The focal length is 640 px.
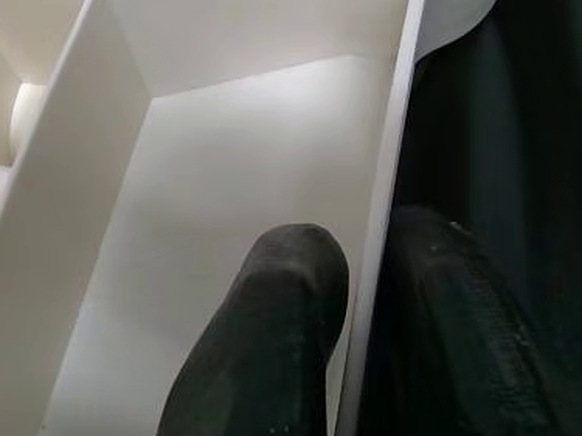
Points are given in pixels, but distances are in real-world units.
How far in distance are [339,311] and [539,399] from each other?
0.027m

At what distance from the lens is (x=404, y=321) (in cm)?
7.6

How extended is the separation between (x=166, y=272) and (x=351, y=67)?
60mm

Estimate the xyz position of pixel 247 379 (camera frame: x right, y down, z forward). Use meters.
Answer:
(-0.004, 0.016, 0.061)

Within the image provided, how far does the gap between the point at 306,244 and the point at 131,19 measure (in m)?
0.072

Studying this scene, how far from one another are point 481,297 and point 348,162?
0.068m

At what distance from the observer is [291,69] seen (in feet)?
0.463

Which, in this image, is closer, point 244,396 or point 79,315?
point 244,396

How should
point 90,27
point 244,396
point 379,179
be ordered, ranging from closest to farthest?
point 244,396, point 379,179, point 90,27

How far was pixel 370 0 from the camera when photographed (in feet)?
0.399

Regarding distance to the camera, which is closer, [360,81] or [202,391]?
[202,391]

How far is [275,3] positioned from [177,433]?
0.089 meters

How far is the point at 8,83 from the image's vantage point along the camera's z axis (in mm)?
143

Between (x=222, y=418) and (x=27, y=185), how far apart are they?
0.068 meters

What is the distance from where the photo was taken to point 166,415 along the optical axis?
65mm

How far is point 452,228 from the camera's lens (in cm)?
8.1

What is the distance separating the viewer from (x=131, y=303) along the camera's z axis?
0.124 meters

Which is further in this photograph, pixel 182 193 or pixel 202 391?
pixel 182 193

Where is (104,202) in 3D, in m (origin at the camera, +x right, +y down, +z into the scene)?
(-0.039, -0.003, 0.130)

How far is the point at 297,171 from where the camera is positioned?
132mm

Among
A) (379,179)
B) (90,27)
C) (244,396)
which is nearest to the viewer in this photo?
(244,396)

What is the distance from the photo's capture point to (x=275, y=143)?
0.444 ft

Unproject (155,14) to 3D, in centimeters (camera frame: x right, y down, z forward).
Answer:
(-2.7, -4.1, 12.4)
